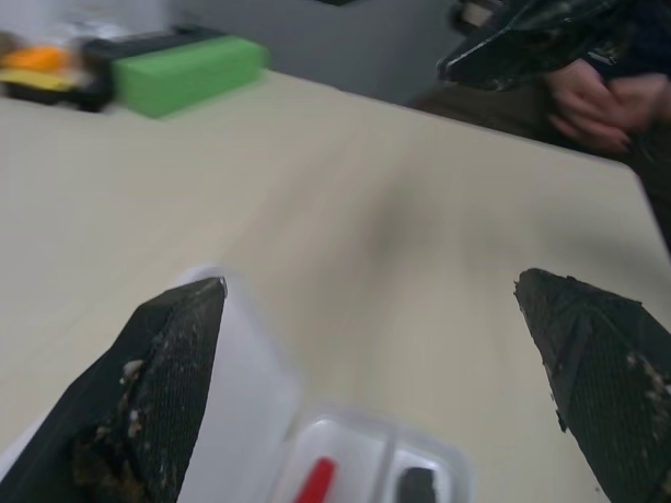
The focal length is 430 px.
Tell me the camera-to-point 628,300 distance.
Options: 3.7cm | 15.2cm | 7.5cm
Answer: 7.5cm
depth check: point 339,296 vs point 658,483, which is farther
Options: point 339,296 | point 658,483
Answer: point 339,296
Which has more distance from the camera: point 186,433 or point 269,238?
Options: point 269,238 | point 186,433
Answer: point 269,238
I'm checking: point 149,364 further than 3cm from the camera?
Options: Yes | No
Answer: Yes
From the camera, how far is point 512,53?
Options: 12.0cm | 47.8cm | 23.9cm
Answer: 12.0cm
